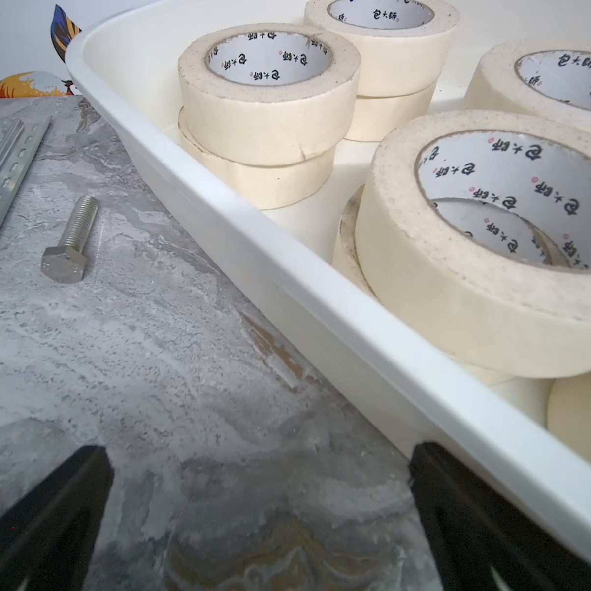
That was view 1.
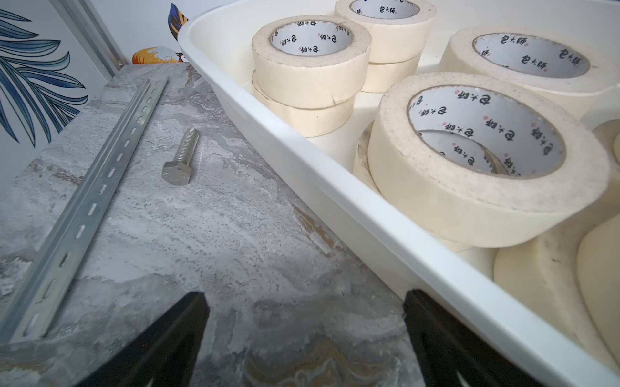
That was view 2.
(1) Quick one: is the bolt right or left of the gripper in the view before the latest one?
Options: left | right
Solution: left
